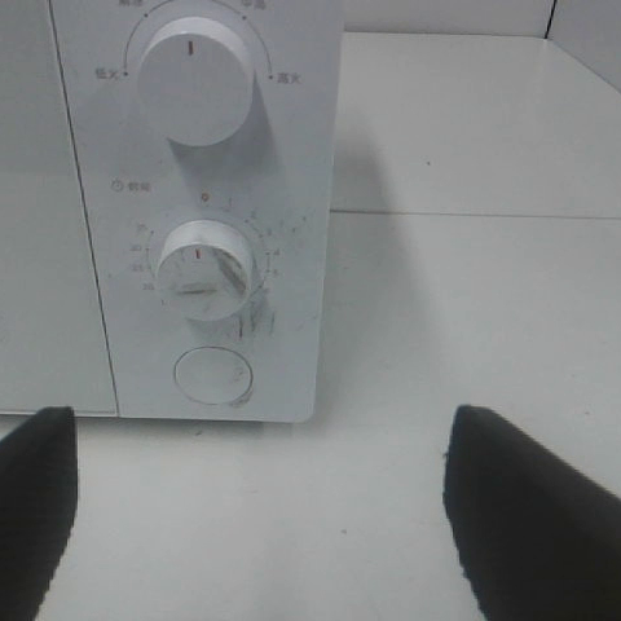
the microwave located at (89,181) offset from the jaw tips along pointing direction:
14.0cm.
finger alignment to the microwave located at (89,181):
6.2cm to the left, 2.2cm up.
